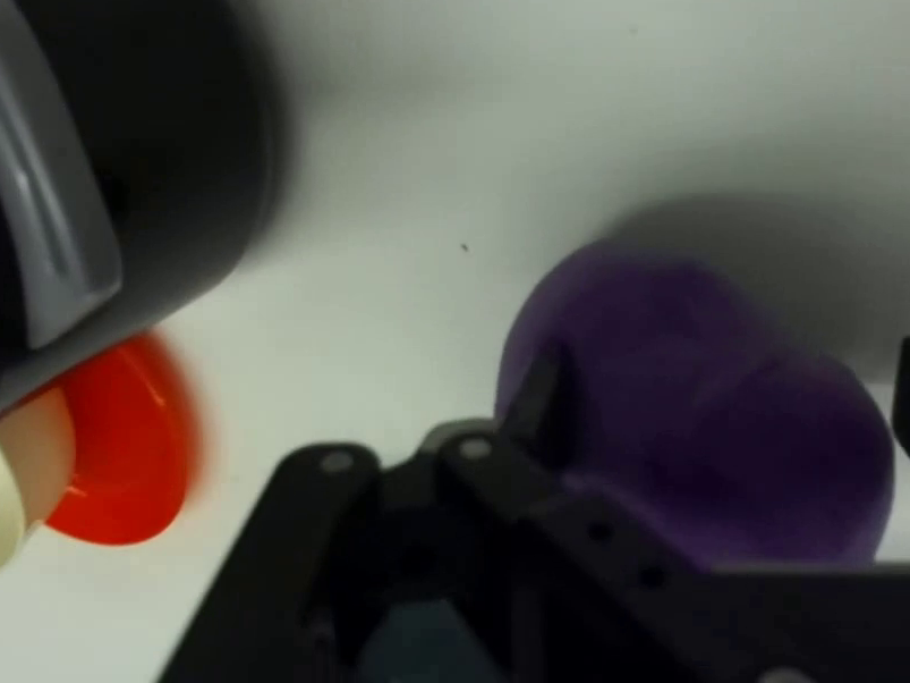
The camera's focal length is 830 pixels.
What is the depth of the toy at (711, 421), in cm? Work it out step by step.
Physical span ≈ 7.9 cm
Edges: (526, 303), (884, 531)
Span in pixels = √((884 - 526)² + (531 - 303)²) = 424 px
Distance = focal length · physical span / span in pixels = 830 · 7.9 / 424 = 15.5 cm
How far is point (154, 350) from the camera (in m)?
0.25
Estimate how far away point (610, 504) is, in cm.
9.8
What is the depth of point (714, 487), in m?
0.14
